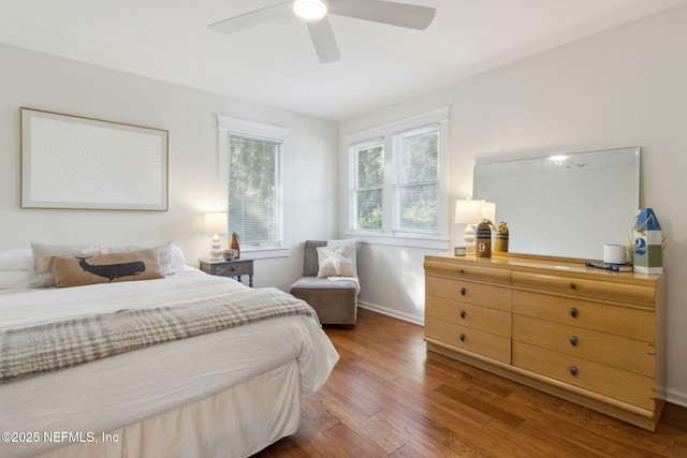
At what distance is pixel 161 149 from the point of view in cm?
330

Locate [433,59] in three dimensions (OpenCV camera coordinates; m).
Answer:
(0.78, -1.48, 2.87)

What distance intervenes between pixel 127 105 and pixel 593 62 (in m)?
3.98

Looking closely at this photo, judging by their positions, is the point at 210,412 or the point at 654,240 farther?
the point at 654,240

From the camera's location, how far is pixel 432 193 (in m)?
3.67

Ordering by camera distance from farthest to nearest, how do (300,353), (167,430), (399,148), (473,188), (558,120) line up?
(399,148) → (473,188) → (558,120) → (300,353) → (167,430)

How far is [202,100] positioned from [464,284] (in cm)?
324

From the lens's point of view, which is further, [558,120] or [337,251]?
[337,251]

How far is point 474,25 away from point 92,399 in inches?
118

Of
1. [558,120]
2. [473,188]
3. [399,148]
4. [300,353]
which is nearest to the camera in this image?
[300,353]

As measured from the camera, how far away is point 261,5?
2150mm

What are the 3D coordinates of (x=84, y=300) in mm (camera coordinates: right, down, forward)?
(-1430, 397, 1815)

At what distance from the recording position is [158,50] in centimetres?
272

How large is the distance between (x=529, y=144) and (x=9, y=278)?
13.4 ft

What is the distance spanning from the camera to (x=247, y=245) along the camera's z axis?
3.99m

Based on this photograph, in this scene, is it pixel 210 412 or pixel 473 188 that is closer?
pixel 210 412

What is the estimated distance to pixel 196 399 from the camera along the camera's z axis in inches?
55.6

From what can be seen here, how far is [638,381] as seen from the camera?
1869 mm

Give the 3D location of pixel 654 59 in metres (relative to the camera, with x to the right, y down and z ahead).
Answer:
(2.10, -1.15, 2.23)

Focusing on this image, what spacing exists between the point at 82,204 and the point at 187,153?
104 cm

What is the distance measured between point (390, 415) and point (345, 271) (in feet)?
6.68

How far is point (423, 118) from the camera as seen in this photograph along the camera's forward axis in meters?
3.63

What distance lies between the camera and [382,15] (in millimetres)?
1819
